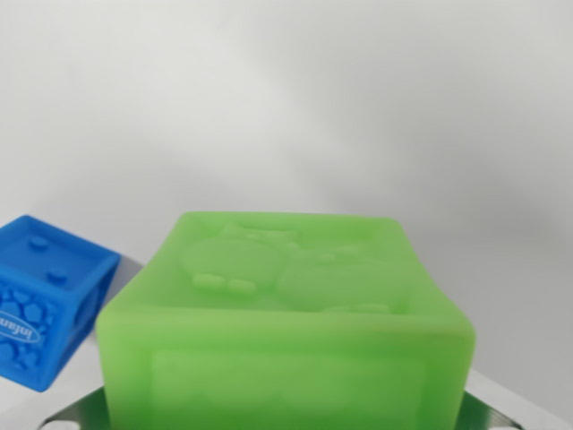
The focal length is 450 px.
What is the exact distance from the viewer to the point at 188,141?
0.749 ft

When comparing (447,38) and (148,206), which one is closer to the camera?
(447,38)

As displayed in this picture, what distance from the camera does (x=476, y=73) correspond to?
220 millimetres

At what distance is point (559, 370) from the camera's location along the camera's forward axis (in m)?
0.27

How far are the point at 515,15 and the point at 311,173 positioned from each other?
120mm

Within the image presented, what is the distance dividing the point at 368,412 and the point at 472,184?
0.19 metres

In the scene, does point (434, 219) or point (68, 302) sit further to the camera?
point (434, 219)

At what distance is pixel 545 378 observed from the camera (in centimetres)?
26.9

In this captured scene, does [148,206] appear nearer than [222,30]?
No

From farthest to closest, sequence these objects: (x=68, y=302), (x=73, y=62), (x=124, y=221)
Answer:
(x=124, y=221) > (x=73, y=62) > (x=68, y=302)

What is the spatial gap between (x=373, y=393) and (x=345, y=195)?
16.9 cm

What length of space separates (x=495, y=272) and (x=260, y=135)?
0.483 feet

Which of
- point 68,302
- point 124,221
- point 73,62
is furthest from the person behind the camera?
point 124,221

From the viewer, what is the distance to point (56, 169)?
0.23m

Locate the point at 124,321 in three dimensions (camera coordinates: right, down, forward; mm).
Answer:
(-25, 16, 68)

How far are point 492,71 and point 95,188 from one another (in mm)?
206

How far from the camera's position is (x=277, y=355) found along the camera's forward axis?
70mm

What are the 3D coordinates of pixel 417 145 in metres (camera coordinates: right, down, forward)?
(0.063, -0.036, 0.229)

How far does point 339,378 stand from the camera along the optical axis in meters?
0.07

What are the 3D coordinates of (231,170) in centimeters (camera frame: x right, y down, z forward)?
(-3.2, -2.4, 23.3)

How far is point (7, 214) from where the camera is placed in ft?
0.79

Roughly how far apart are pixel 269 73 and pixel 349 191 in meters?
0.07

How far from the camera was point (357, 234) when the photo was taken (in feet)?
0.33
